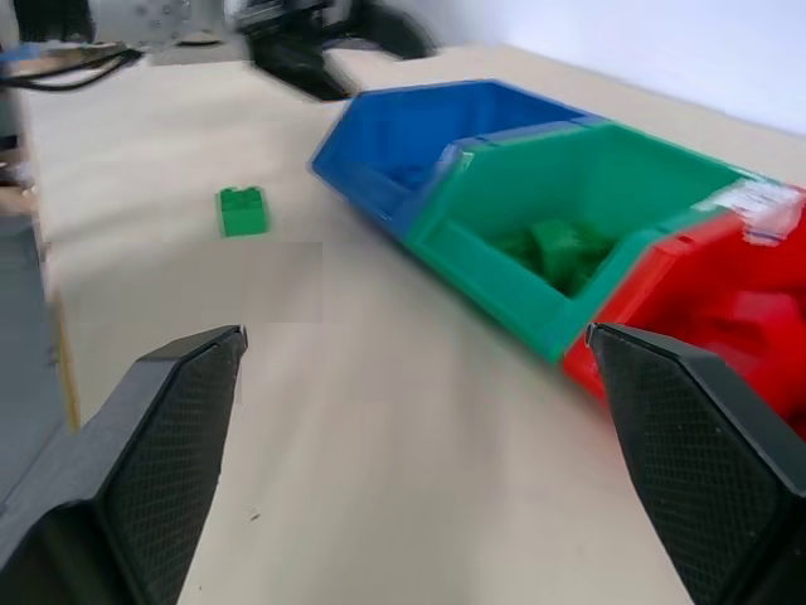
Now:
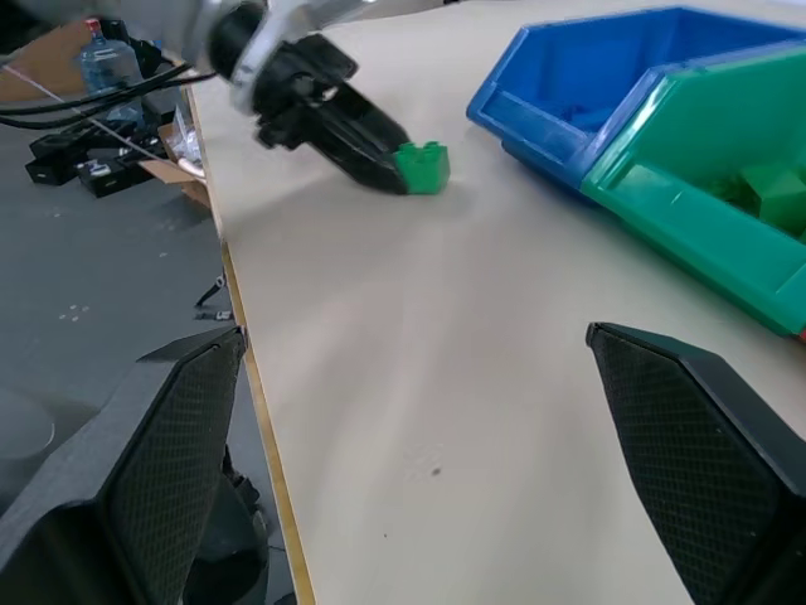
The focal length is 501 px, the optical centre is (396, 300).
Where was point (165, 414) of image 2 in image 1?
on the gripper
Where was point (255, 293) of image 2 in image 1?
[93, 348]
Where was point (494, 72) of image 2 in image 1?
[334, 132]
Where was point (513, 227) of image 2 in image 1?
[349, 275]
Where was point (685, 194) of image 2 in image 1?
[479, 249]
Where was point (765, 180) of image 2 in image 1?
[549, 235]
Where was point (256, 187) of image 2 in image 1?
[100, 238]
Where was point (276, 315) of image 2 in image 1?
[115, 370]
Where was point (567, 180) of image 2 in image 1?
[394, 234]
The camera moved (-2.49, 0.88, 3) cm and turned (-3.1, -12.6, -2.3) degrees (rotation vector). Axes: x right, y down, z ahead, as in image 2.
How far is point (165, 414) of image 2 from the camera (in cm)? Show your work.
Same point in image 1: it moves with the camera, so can't triangulate
Depth ≈ 6.7 cm
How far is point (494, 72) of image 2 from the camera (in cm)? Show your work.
Same point in image 1: (334, 132)
Lens distortion: small
Without the rotation = (334, 132) rotated by (3.1, 12.6, 2.3) degrees = (452, 101)
Disparity in x = 452 − 494 = -42 px
Pixels from centre = 452 − 396 = 56 px
Depth = (focal length × move right − pixels from centre × move ahead) ÷ disparity = (501 × (-2.49) − 56 × 3) ÷ (-42) = (-1247.49 − 168) ÷ (-42) = -1415.49 ÷ (-42) = 33.7 cm
